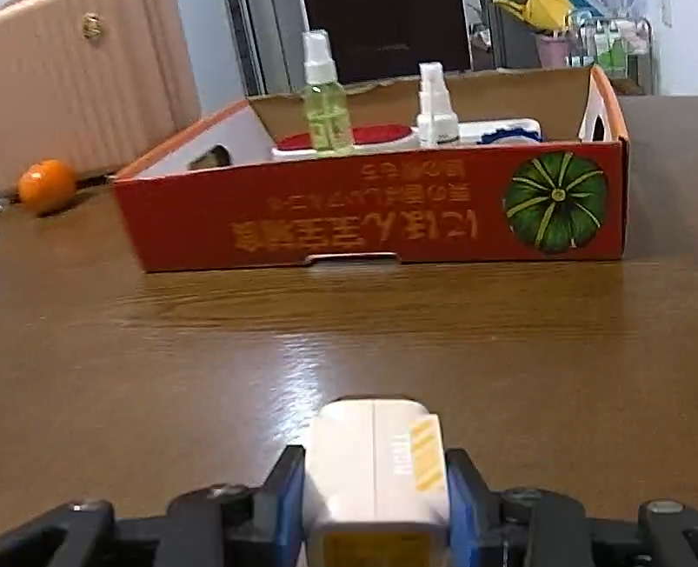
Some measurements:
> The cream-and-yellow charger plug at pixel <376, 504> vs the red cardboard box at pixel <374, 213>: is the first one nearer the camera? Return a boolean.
true
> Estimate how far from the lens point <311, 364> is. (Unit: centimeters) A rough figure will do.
Approximately 30cm.
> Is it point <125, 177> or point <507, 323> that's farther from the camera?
Looks like point <125, 177>.
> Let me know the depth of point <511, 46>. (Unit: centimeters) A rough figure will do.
287cm, roughly.
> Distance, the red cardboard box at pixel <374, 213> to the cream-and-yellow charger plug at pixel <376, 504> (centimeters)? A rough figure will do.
Roughly 26cm in a straight line.
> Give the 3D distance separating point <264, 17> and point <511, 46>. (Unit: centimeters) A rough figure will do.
The distance is about 177cm.
